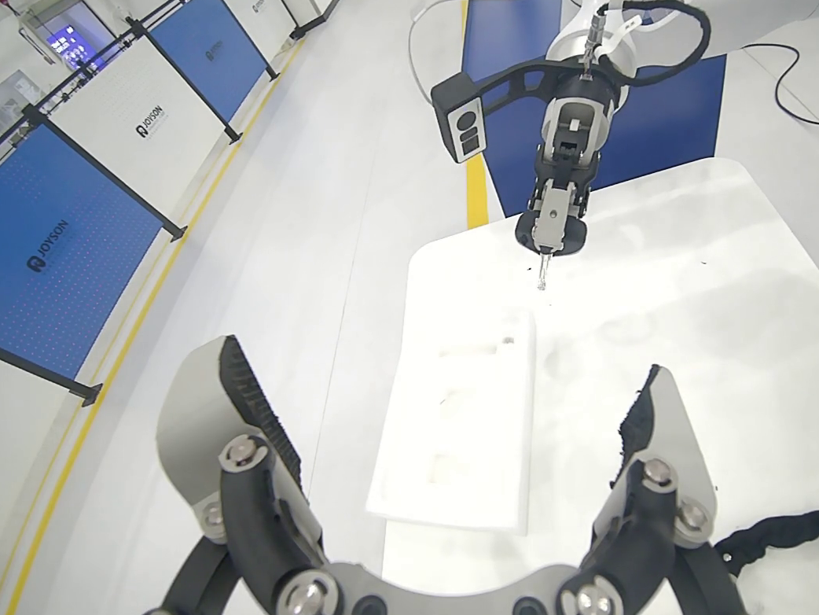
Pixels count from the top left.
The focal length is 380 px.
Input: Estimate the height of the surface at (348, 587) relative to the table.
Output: around 40.8cm
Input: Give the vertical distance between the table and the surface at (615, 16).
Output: around 34.0cm
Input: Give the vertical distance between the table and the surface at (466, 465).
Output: around 3.3cm
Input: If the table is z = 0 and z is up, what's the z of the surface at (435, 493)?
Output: around 3.6cm
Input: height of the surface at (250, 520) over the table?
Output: around 41.1cm
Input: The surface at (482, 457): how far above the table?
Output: around 3.4cm
